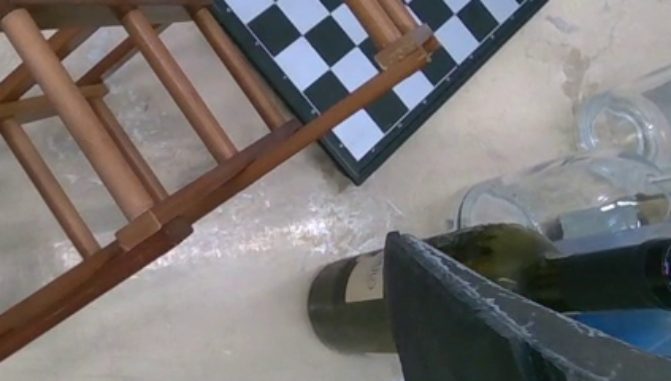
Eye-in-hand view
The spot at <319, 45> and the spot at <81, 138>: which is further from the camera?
spot at <319, 45>
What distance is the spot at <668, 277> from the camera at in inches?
11.7
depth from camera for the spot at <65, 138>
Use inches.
18.8
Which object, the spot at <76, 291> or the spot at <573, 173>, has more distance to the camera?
spot at <573, 173>
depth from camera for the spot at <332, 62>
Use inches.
22.4
